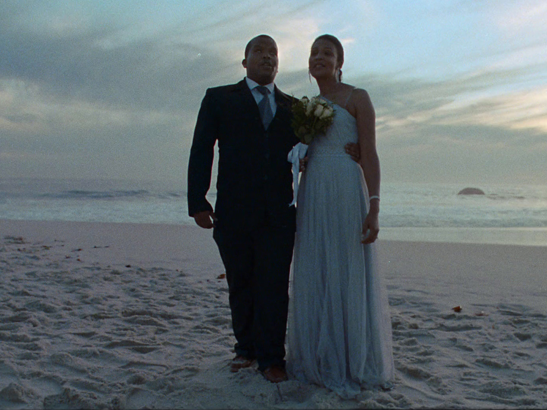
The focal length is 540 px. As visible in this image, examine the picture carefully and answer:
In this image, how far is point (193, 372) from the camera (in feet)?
11.2

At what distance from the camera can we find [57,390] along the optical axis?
125 inches

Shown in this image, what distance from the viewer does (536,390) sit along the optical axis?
309cm

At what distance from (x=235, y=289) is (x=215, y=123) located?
102cm

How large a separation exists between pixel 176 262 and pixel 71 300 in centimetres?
234

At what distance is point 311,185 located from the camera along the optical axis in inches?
123

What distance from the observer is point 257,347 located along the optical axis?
332 centimetres

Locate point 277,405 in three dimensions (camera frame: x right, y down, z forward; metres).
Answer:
(0.02, 1.09, 2.93)

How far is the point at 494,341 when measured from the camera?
404 centimetres

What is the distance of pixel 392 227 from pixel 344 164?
11.3 m

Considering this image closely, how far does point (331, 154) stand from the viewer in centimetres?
309

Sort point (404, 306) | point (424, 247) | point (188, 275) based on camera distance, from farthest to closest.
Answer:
point (424, 247)
point (188, 275)
point (404, 306)

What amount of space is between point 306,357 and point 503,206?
20508 mm

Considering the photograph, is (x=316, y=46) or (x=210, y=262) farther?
(x=210, y=262)

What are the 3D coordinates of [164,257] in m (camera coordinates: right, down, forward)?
(-1.61, 0.77, 8.02)

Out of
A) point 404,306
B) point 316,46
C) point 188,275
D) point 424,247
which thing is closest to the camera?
point 316,46

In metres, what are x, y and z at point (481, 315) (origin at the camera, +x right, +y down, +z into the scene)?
(1.87, 0.99, 4.75)

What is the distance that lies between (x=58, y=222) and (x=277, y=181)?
1168 cm

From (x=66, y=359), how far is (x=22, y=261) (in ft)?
13.6

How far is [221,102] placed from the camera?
3.22 metres

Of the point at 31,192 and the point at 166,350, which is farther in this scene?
the point at 31,192

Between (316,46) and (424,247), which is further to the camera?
(424,247)

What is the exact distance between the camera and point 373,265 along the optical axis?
3107 mm
